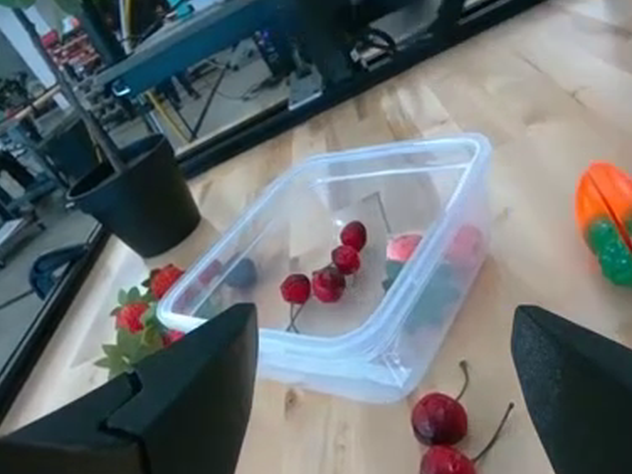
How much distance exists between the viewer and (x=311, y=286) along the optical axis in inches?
14.50

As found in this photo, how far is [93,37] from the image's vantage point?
1.063 meters

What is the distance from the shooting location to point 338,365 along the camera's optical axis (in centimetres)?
22.0

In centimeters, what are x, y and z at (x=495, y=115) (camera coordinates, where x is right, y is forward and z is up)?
(16.0, 47.8, 10.9)

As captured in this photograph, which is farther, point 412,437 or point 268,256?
point 268,256

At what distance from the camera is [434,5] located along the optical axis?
27.72 inches

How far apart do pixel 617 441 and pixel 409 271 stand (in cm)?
16.5

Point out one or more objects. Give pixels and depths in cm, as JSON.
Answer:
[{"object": "tupperware", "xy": [367, 279], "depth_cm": 36.8}]

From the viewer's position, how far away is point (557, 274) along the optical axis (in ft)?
0.952

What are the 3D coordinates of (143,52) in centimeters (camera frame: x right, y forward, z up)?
(-31.9, 101.8, 34.2)

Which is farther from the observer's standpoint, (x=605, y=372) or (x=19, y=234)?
(x=19, y=234)

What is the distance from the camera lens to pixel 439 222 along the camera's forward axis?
0.835 feet

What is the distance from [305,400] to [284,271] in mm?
115

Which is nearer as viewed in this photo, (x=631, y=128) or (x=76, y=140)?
(x=631, y=128)

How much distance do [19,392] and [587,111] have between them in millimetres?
521

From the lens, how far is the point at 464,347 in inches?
11.07

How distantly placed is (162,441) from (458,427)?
19.8cm

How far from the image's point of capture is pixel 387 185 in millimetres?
364
